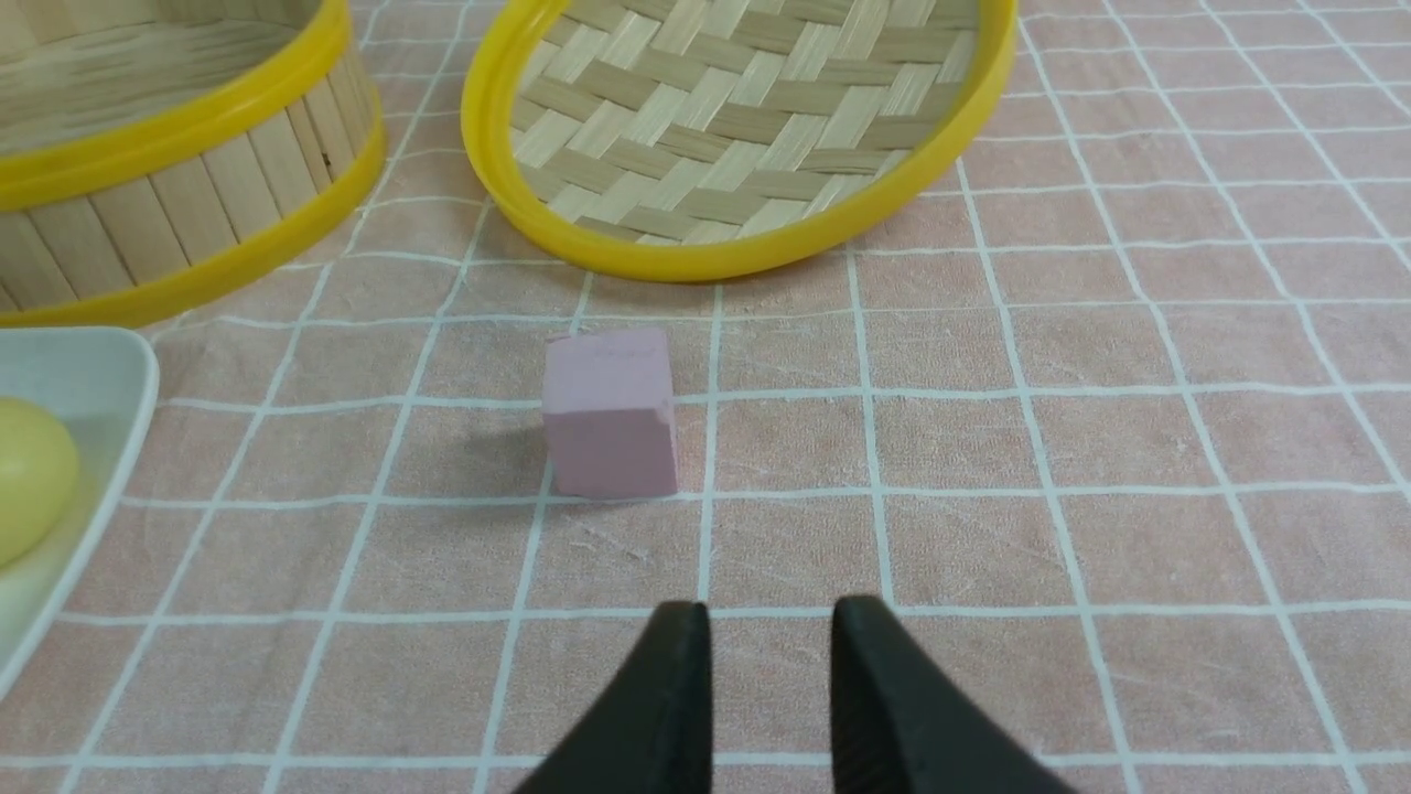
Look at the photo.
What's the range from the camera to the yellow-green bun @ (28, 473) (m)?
Roughly 0.261m.
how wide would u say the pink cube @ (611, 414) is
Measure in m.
Roughly 0.034m.
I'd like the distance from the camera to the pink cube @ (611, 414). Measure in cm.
Roughly 26.3cm.
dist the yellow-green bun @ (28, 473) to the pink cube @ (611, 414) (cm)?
Roughly 15.2cm.
